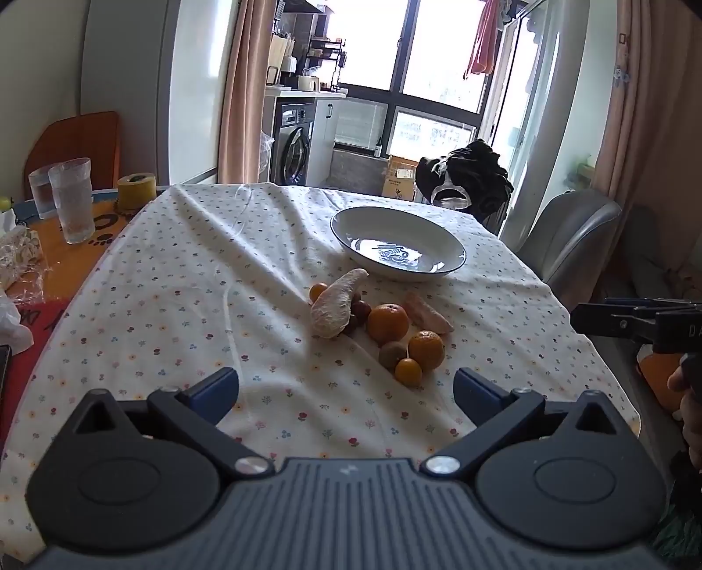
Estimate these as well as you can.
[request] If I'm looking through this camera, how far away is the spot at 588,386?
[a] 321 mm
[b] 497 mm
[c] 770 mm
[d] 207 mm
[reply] a
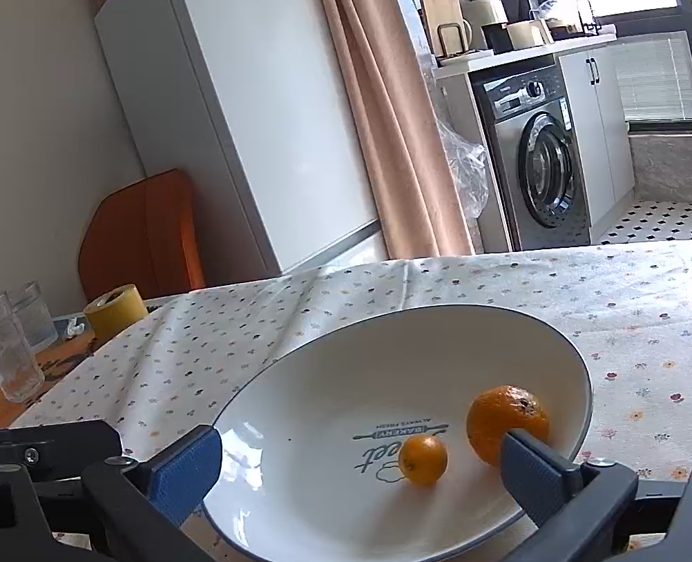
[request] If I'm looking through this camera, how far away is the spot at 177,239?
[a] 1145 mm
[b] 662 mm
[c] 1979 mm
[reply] a
